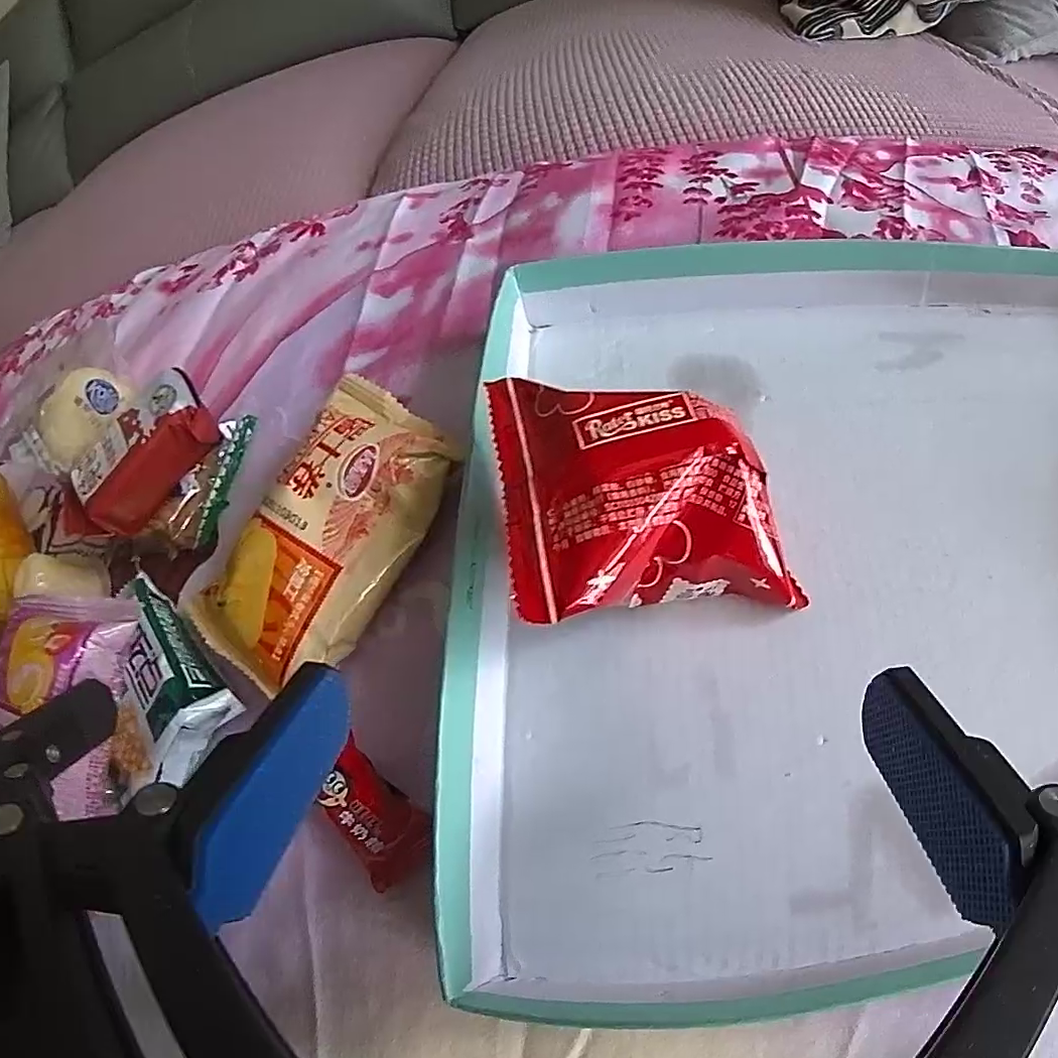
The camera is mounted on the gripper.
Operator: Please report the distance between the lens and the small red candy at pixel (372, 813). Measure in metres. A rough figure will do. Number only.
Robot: 0.14
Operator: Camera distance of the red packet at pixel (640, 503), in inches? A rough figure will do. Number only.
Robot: 5
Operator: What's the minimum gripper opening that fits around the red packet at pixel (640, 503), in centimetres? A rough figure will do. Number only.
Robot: 6
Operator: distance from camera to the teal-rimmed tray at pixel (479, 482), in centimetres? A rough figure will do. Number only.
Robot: 17
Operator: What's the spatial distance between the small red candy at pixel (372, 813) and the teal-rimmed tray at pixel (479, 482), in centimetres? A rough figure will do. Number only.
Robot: 10
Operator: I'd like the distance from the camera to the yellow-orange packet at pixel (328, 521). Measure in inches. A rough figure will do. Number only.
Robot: 7
